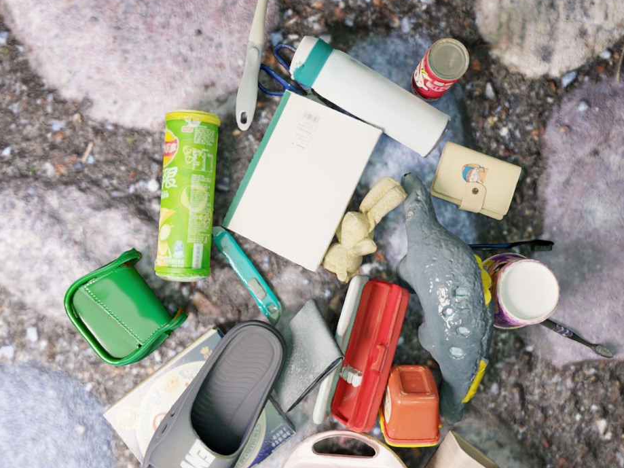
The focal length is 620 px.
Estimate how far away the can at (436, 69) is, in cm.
82.9
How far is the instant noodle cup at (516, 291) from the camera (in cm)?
84.8
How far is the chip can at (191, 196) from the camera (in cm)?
82.2
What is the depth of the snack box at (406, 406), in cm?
82.7
